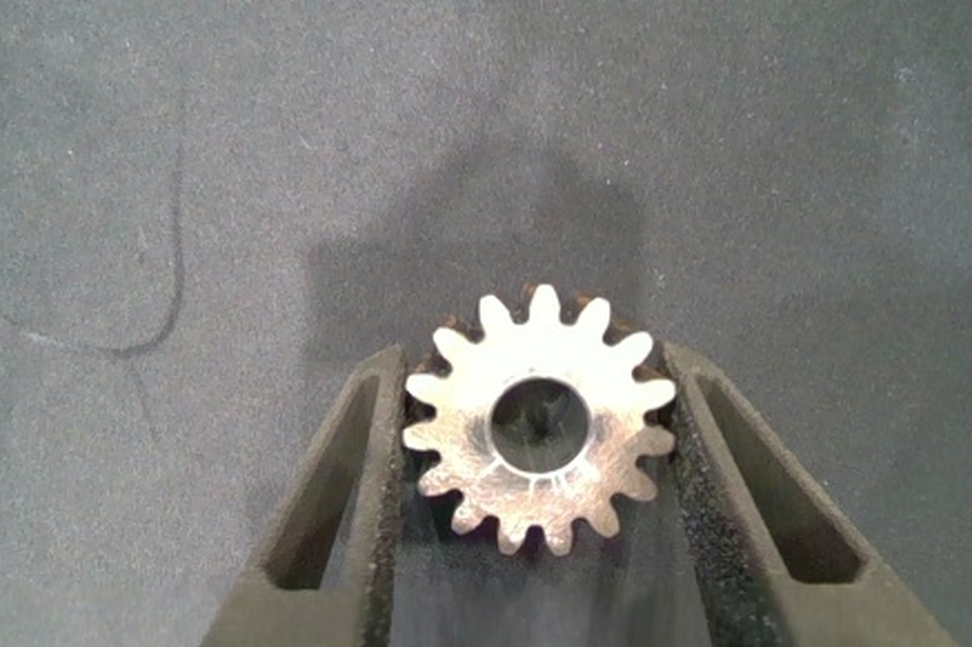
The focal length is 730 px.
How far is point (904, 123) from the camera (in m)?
0.124
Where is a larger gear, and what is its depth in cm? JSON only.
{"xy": [539, 434], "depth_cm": 12.5}
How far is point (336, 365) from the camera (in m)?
0.133
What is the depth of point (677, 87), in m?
0.123
